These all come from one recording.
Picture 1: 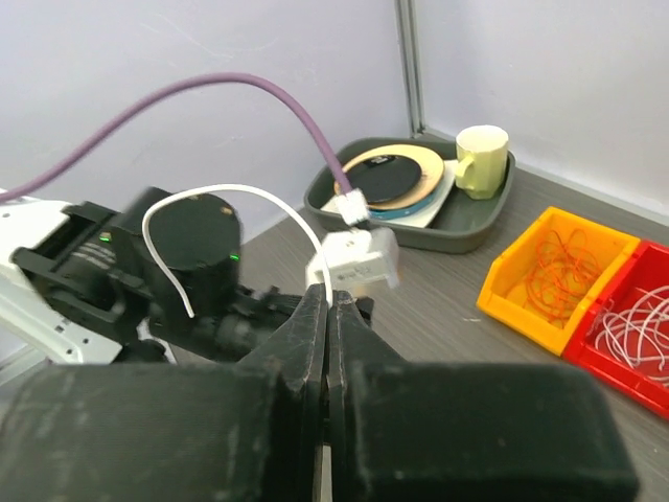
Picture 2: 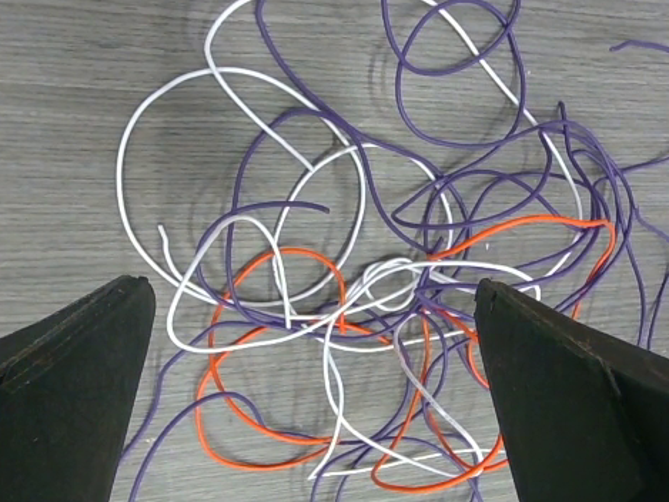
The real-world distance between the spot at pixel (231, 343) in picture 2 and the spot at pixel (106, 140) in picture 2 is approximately 95 millimetres.
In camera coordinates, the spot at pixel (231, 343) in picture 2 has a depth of 234 millimetres.
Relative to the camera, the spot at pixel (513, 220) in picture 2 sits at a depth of 231 millimetres.
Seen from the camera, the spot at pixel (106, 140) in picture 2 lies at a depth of 196 millimetres.
